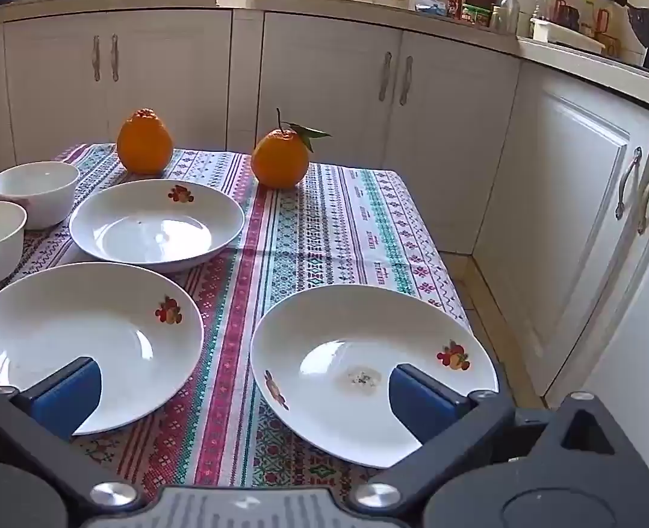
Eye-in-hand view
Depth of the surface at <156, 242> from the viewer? ~43.9 centimetres.
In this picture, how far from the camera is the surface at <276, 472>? ~24.7 centimetres.
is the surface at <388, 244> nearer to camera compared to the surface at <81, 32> Yes.
